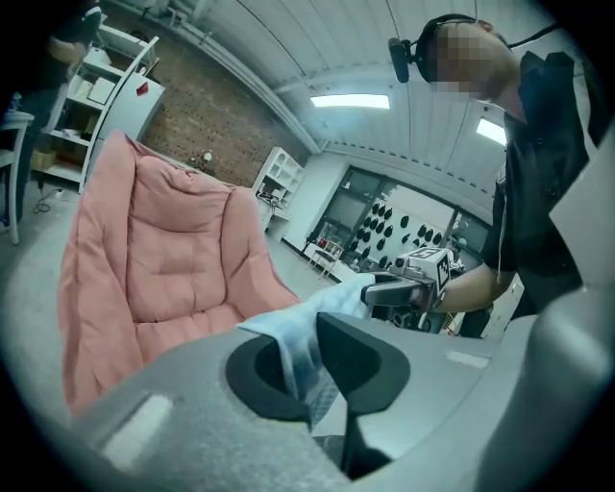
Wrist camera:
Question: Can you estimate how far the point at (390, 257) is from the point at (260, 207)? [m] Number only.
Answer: 2.8

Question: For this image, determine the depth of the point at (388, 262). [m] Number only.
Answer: 2.7

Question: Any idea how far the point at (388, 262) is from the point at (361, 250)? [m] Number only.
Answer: 0.6

